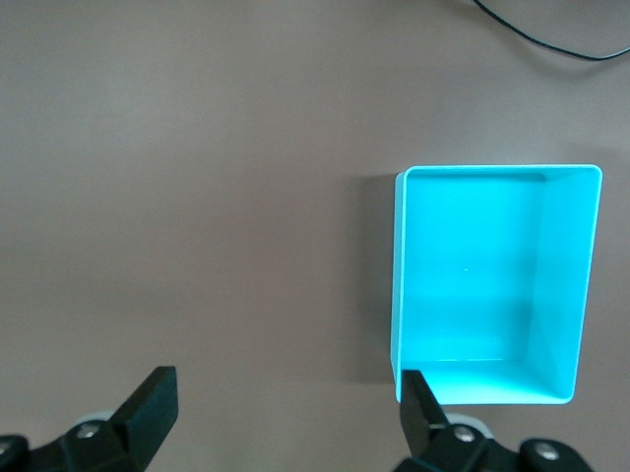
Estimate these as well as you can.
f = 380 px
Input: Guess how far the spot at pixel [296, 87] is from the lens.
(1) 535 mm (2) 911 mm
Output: 1
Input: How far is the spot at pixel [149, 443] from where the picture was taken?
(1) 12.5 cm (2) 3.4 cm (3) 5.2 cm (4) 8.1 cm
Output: 1
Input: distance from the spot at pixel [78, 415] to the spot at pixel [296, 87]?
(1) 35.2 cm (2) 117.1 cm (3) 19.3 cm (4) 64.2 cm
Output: 4
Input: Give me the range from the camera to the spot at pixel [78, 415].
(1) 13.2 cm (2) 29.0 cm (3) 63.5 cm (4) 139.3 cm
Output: 3
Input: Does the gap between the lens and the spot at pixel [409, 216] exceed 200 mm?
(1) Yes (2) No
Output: 1
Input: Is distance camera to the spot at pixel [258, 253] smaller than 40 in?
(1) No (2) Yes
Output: 2
